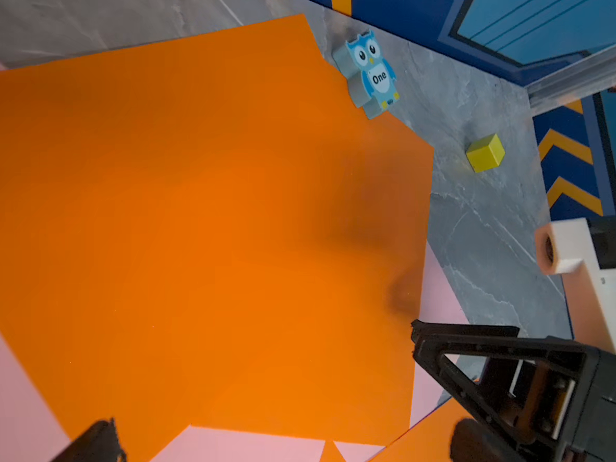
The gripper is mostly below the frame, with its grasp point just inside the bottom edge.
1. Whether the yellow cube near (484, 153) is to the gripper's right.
yes
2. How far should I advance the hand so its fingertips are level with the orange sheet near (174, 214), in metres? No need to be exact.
0.15 m
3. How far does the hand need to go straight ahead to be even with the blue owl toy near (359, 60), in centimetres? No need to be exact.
30 cm
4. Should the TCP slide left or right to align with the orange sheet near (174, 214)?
left
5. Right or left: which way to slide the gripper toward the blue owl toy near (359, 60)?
right
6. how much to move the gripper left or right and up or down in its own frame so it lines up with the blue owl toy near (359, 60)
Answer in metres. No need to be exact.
right: 0.07 m, then up: 0.08 m
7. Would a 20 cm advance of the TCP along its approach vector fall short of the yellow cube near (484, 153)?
yes
